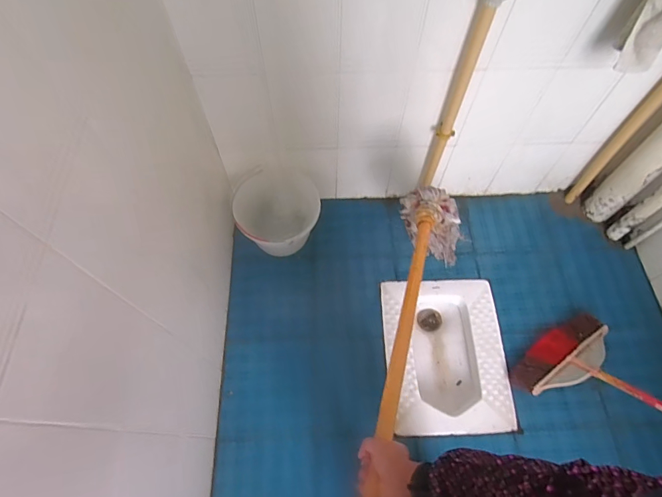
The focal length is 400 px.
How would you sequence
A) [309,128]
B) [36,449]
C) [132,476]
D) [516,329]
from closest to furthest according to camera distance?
[36,449] < [132,476] < [309,128] < [516,329]

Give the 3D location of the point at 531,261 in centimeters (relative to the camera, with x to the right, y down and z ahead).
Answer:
(75.5, 4.9, 148.9)

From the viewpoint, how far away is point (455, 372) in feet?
4.580

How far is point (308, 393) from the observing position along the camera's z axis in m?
1.232

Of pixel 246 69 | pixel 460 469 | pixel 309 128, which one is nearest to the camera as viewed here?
pixel 460 469

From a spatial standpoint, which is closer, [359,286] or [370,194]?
[359,286]

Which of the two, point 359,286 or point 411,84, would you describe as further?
point 359,286

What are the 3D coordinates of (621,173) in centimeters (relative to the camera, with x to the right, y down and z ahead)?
(102.4, -26.6, 139.4)

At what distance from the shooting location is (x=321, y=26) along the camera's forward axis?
0.943m

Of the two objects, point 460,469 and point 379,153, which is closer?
point 460,469

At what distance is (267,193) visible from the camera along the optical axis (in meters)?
1.353

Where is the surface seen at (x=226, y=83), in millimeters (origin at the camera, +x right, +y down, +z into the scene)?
(-285, -451, 1080)

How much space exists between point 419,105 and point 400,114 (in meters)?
0.073

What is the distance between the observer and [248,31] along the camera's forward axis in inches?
37.02

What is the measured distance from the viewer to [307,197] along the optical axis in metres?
1.360

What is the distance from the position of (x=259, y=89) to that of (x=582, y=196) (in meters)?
1.317

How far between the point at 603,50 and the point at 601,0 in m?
0.126

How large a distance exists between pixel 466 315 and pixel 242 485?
2.928 ft

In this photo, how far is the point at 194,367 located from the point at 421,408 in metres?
0.696

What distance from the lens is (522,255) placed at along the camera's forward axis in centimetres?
150.3

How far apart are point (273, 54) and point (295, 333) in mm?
843

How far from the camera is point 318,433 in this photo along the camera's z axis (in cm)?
117.6

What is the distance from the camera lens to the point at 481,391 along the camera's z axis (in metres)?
1.284
